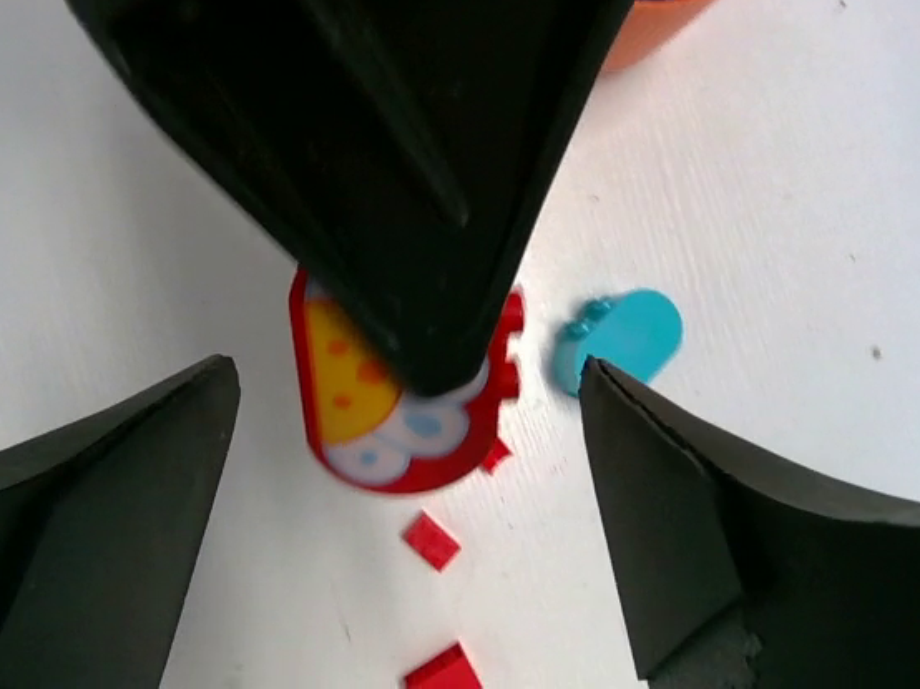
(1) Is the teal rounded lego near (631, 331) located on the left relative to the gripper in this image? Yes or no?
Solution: no
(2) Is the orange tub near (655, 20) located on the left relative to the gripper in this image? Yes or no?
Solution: no
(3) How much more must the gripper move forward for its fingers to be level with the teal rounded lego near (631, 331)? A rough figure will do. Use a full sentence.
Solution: The remaining forward travel before the fingers are even with the teal rounded lego near (631, 331) is 10 centimetres.
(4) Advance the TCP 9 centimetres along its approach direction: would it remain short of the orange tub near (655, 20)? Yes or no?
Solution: yes
